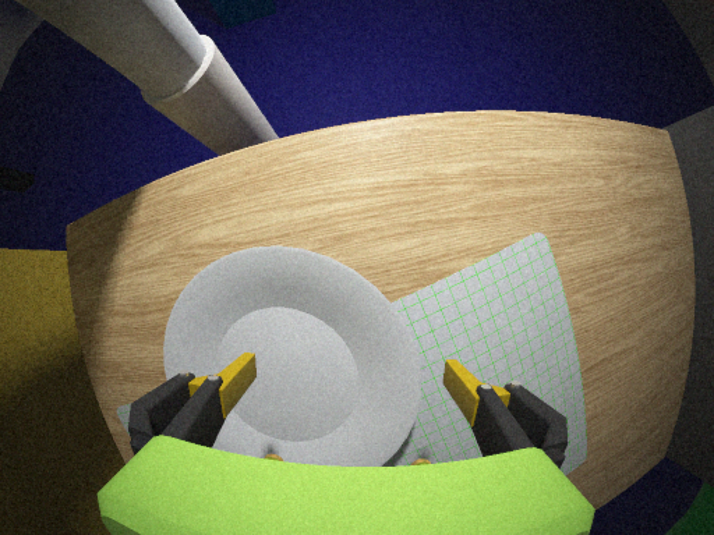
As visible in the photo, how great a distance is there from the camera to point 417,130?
0.206 metres

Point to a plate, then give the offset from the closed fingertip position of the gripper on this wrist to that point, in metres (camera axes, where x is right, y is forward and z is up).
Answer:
[306, 357], offset (-0.035, 0.062, -0.012)

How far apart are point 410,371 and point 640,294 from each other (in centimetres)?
28.0

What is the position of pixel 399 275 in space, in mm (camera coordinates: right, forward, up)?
(31, 208, -6)

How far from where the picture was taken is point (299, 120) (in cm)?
90.3

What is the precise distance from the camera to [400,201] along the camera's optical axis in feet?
0.679

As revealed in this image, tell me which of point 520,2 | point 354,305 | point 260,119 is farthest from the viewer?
point 520,2

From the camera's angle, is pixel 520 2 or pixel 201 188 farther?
pixel 520 2

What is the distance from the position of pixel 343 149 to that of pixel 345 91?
883 mm

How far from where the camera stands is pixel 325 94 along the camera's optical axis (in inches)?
35.40

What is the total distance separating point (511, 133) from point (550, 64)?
4.320 ft

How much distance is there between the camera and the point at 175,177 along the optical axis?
21.1cm

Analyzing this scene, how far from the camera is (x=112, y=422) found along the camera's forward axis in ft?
0.714

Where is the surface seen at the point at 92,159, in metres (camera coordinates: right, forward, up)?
(-1.344, 0.927, 0.550)

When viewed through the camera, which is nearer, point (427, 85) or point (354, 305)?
point (354, 305)

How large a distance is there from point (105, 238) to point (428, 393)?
0.345 meters

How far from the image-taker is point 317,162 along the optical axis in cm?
20.8

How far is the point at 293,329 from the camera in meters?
0.205
